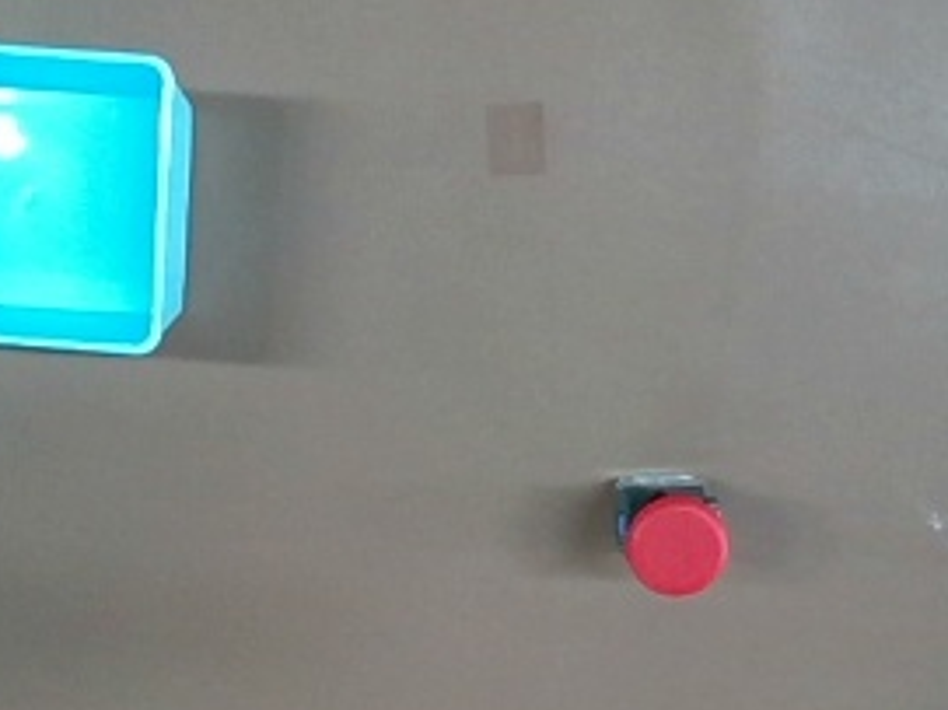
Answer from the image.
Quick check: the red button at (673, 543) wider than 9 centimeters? nope
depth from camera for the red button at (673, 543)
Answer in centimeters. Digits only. 51.1
